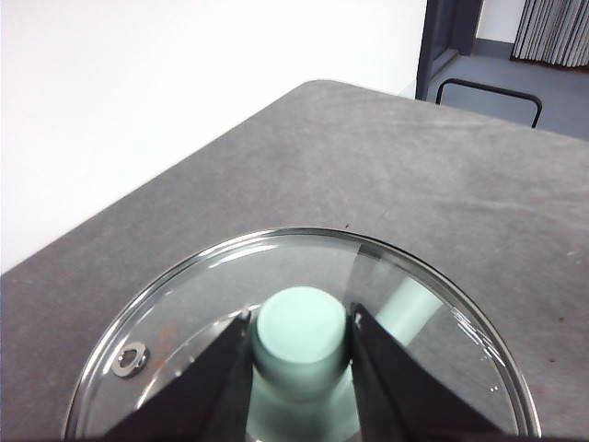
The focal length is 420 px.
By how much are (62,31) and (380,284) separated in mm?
434

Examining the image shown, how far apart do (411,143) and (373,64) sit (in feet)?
1.66

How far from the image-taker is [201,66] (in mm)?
609

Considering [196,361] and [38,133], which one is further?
[38,133]

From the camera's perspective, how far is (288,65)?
2.581 feet

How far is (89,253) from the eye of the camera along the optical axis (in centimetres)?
49.2

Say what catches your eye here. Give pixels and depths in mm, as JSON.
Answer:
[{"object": "lid", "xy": [184, 313], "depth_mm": 180}]

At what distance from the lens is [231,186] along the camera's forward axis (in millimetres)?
585

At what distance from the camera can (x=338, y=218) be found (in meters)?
0.53

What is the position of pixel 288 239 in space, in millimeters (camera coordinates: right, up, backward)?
(-6, -9, -207)

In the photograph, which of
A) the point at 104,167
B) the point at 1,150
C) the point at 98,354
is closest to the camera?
the point at 98,354

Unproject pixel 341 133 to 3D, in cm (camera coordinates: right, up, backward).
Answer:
(6.7, 14.4, -68.9)

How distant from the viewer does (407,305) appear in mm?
189

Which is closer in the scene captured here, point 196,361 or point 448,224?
point 196,361

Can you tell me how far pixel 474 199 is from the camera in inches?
21.82

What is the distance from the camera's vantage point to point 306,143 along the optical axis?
67.1cm

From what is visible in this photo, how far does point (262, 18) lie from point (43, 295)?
517 millimetres

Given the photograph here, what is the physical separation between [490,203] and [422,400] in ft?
1.73
